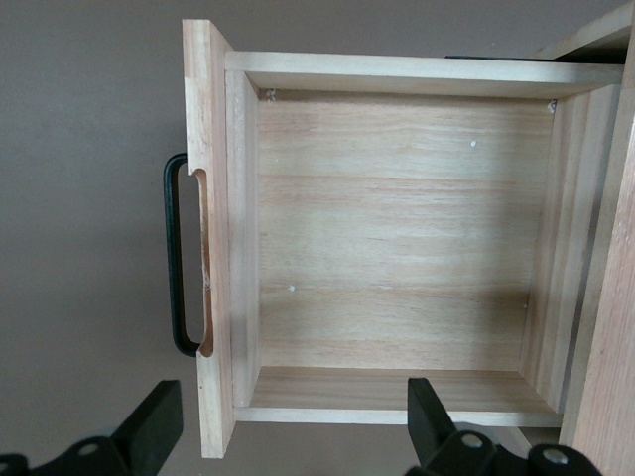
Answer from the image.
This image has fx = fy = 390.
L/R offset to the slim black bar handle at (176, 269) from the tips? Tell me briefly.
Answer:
Roughly 10.4 centimetres to the left for the slim black bar handle at (176, 269).
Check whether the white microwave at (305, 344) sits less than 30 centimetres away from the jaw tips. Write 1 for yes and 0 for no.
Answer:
I can't answer that: there isn't a white microwave in the photo.
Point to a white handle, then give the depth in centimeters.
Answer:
I don't see a white handle.
